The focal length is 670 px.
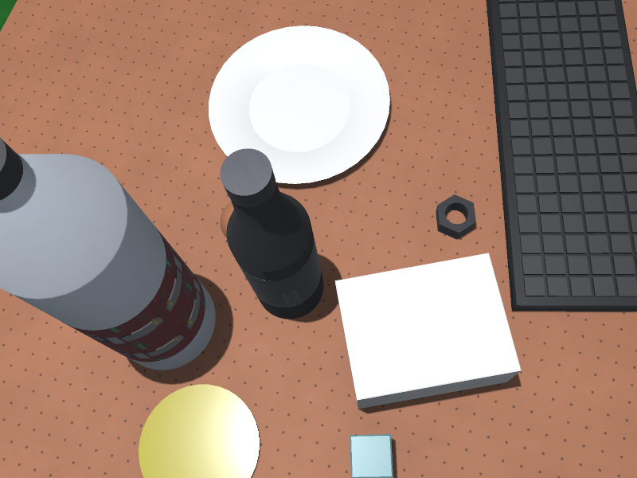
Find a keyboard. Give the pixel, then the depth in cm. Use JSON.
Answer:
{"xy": [566, 152], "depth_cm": 60.7}

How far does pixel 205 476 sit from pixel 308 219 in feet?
0.77

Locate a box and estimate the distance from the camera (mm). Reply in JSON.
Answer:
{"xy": [426, 331], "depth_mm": 516}

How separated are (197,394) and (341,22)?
1.308 ft

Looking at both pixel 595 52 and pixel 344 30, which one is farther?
pixel 344 30

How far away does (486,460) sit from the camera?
0.54 m

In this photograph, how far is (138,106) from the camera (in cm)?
67.7

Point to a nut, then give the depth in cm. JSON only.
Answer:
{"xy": [459, 206], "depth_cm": 60.3}

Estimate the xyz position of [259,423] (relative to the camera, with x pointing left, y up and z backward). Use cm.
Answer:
(4.9, -15.4, -55.9)

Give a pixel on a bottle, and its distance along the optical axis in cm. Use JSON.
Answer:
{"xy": [271, 237], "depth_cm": 43.4}

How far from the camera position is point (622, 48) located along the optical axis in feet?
2.11

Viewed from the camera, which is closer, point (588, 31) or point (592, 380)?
point (592, 380)

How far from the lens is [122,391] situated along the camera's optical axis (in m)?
0.58

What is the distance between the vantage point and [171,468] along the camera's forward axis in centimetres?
54.7

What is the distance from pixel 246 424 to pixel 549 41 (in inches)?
17.98

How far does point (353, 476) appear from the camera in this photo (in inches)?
20.05

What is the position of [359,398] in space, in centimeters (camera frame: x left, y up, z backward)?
(-3.1, -12.0, -50.2)

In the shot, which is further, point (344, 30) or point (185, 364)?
point (344, 30)

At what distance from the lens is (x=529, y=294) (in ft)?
1.85

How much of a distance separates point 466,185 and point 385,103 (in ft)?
0.36

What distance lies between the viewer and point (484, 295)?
523mm
